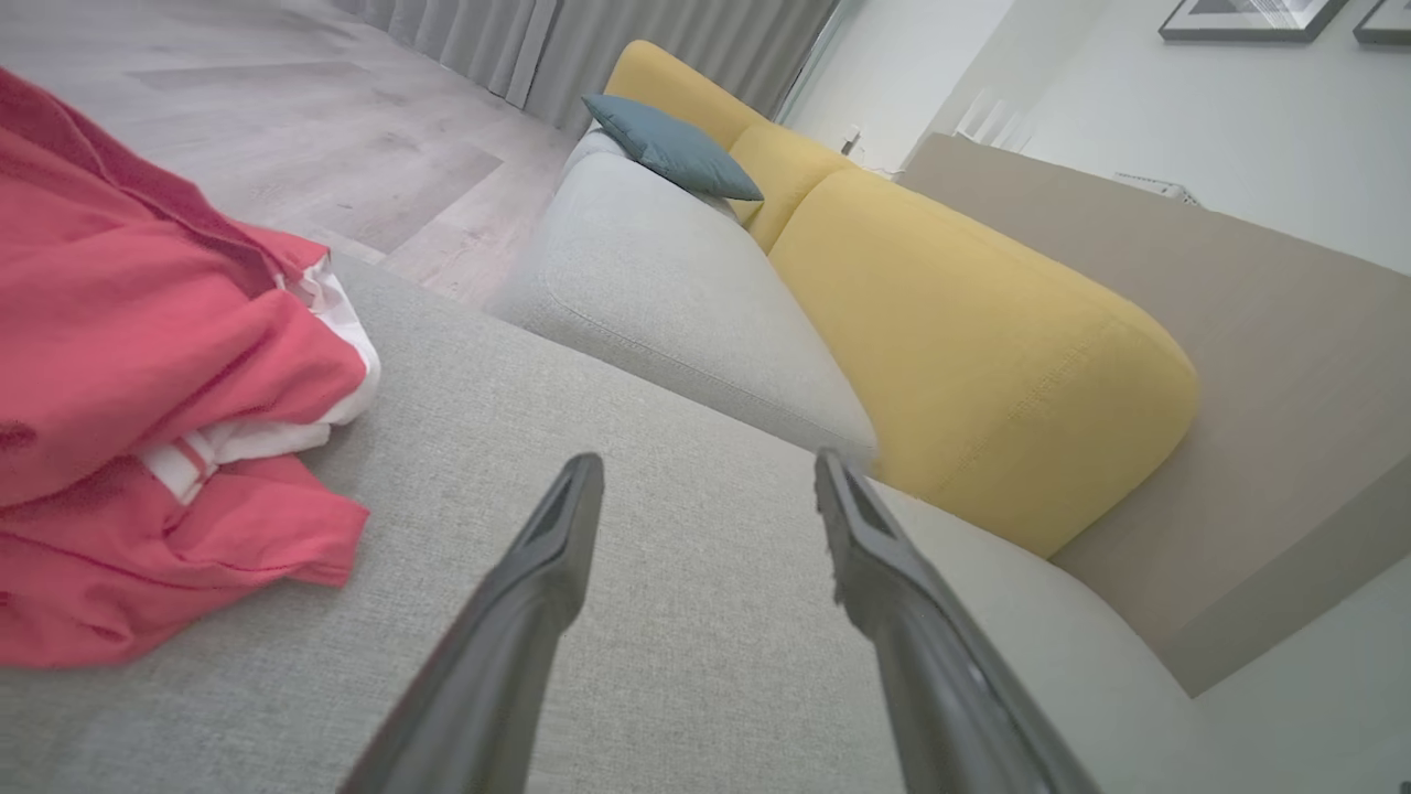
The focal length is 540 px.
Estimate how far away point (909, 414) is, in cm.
84.3
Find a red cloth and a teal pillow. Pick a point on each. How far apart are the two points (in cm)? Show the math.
Red cloth: pixel (159, 345), depth ≈ 15.9 cm
Teal pillow: pixel (664, 141), depth ≈ 160.7 cm
Difference across the image ≈ 81.8 cm
Depth difference = 160.7 - 15.9 = 144.8 cm
Straight-line distance = √(difference across the image² + depth difference²) = √(81.8² + 144.8²) = 166.3 cm
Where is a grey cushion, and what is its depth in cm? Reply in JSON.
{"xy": [644, 282], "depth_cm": 71.4}
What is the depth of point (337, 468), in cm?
24.0
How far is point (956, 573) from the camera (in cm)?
46.4
